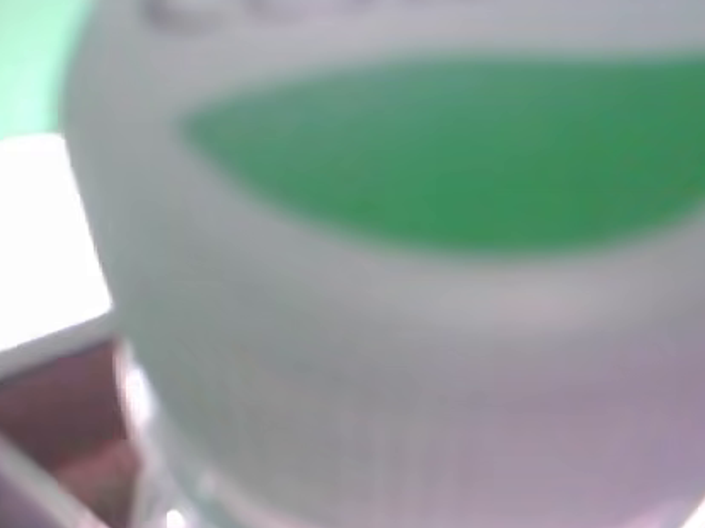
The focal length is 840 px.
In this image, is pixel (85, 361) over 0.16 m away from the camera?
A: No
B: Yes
B: Yes

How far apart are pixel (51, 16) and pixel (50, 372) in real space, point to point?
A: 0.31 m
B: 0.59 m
A: 0.31 m

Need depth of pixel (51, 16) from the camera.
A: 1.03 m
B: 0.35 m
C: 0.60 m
C: 0.60 m

